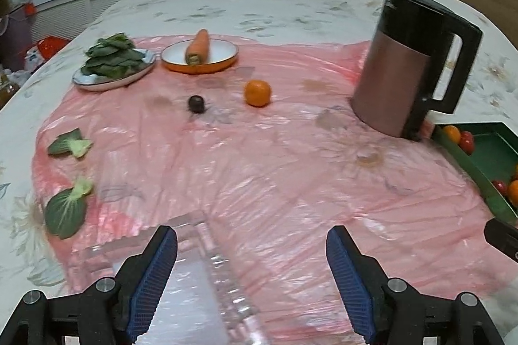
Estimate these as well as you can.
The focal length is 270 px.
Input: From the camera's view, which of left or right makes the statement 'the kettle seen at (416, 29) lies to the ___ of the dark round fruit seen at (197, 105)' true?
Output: right
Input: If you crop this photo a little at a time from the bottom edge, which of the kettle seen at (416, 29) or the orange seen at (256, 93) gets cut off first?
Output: the orange
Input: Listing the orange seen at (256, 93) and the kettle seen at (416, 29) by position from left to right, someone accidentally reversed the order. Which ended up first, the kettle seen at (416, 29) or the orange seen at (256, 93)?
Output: the kettle
